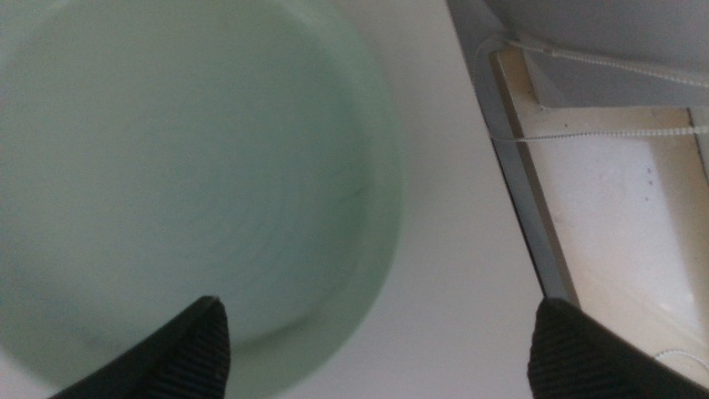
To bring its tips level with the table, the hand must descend 98mm.
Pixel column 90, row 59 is 0mm above the table.
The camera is 209mm above the table.
